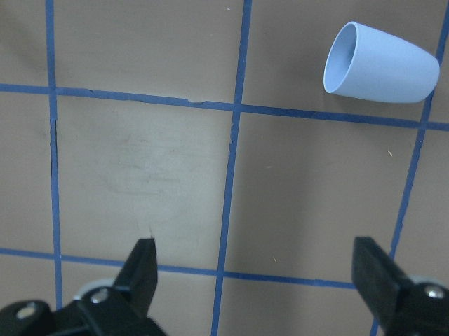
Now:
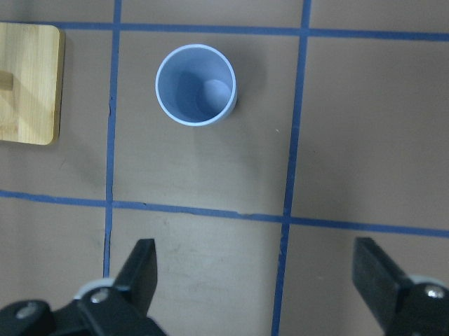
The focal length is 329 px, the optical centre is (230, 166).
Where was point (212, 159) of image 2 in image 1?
[161, 42]
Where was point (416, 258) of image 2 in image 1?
[361, 146]
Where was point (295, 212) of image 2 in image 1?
[246, 99]
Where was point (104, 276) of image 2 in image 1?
[51, 168]
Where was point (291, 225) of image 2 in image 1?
[242, 113]
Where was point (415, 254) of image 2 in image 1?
[361, 142]
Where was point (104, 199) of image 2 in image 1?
[46, 85]
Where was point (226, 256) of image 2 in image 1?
[177, 146]
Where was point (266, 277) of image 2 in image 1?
[217, 166]
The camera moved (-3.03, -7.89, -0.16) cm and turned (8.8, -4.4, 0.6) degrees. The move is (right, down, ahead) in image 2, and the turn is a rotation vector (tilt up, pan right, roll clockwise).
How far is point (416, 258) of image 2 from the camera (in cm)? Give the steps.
Match in image 1: (361, 146)
Lens distortion: small
Without the rotation = (361, 146) rotated by (-8.8, 4.4, -0.6) degrees = (392, 195)
Parallax in y = 195 - 258 = -63 px
Pixels from centre = 195 - 166 = 29 px
Depth = (focal length · move down - pixels from centre · move ahead) / parallax = (329 · (-7.89) - 29 · (-0.16)) / (-63) = (-2595.81 - (-4.64)) / (-63) = -2591.17 / (-63) = 41.1 cm
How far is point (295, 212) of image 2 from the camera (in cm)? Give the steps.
Match in image 1: (246, 99)
Lens distortion: small
Without the rotation = (246, 99) rotated by (-8.8, 4.4, -0.6) degrees = (271, 150)
Parallax in y = 150 - 212 = -62 px
Pixels from centre = 150 - 166 = -16 px
Depth = (focal length · move down - pixels from centre · move ahead) / parallax = (329 · (-7.89) - (-16) · (-0.16)) / (-62) = (-2595.81 - 2.56) / (-62) = -2598.37 / (-62) = 41.9 cm
